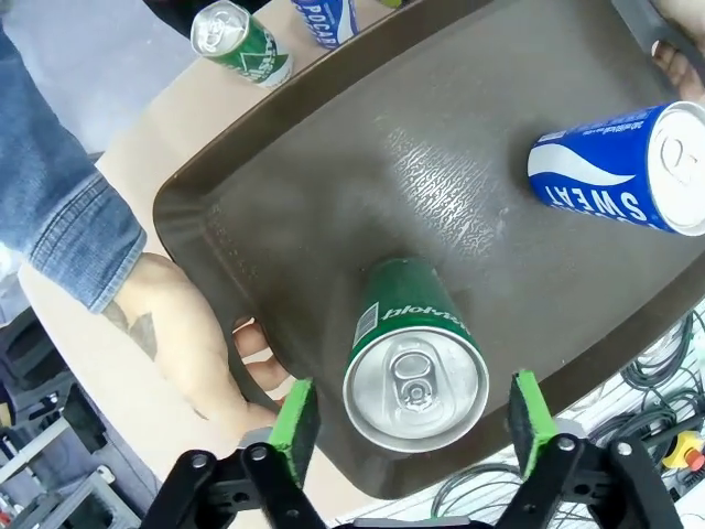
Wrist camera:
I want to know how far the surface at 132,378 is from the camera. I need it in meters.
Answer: 0.496 meters.
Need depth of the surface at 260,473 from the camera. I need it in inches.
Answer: It's 3.6 inches away.
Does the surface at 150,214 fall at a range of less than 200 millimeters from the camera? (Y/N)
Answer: N
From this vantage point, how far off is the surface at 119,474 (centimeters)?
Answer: About 171.4 centimeters from the camera.
